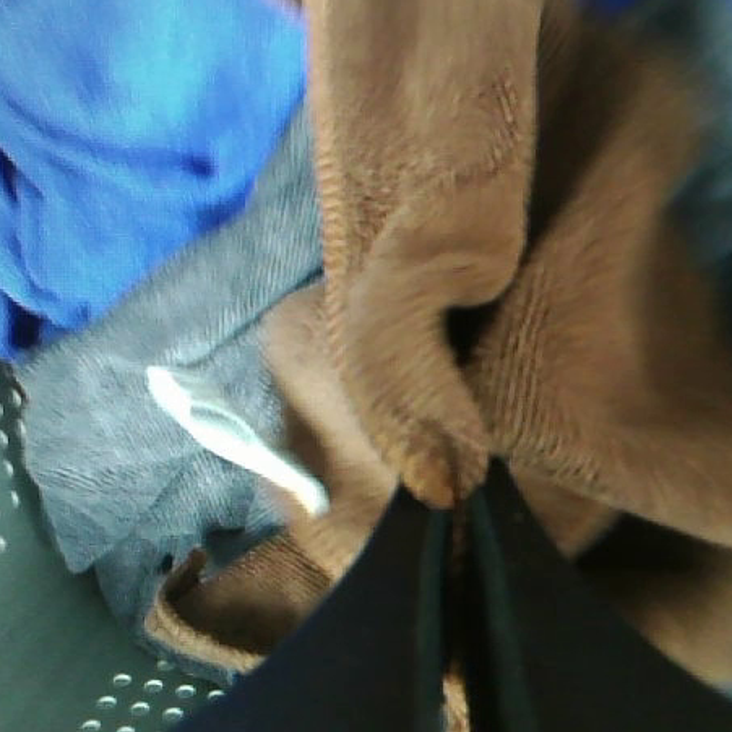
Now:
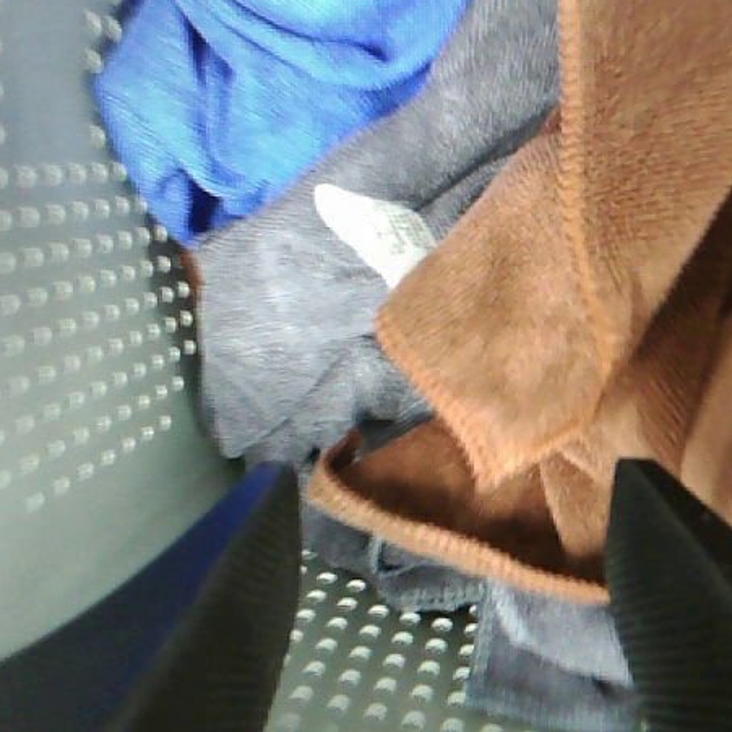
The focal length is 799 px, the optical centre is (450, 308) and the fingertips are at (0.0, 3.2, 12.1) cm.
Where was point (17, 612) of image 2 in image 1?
out of view
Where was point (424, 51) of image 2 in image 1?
[248, 165]
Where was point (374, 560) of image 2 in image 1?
[230, 677]
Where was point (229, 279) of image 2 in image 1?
[50, 405]
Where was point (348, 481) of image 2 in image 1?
[186, 613]
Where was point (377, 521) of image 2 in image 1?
[217, 655]
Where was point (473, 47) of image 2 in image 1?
[292, 165]
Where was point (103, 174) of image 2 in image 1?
out of view
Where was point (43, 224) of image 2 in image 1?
out of view
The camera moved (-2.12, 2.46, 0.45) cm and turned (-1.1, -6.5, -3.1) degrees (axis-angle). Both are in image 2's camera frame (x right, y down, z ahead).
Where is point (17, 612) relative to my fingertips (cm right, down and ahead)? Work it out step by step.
Match in image 1: out of view, so can't triangulate
Depth: about 19.8 cm
Right of the camera = (x - centre x) * depth / focal length = (17 - 450) * 19.8 / 799 = -10.7 cm
Down from the camera = (y - centre y) * depth / focal length = (612 - 308) * 19.8 / 799 = 7.5 cm
Offset = (right, down, depth) - fingertips = (-10.7, 7.5, 19.8) - (0.0, 3.2, 12.1) = (-10.7, 4.3, 7.7) cm
Would the fingertips close on that exact spot? no
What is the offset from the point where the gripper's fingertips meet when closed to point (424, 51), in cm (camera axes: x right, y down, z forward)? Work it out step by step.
Match in image 1: (248, 165)
Lens distortion: small
With the camera's turn undone = (248, 165) rotated by (1.1, 6.5, 3.1) degrees = (350, 144)
Parallax in y = 144 - 51 = 93 px
Pixels from centre = 144 - 308 = -164 px
Depth = (focal length * move down - pixels from centre * move ahead) / parallax = (799 * 2.46 - (-164) * 0.45) / 93 = (1965.54 - (-73.8)) / 93 = 2039.34 / 93 = 21.9 cm
Right of the camera = (x - centre x) * depth / focal length = (424 - 450) * 21.9 / 799 = -0.7 cm
Down from the camera = (y - centre y) * depth / focal length = (51 - 308) * 21.9 / 799 = -7.0 cm
Offset = (right, down, depth) - fingertips = (-0.7, -7.0, 21.9) - (0.0, 3.2, 12.1) = (-0.7, -10.2, 9.8) cm
Would the fingertips close on that exact spot? no
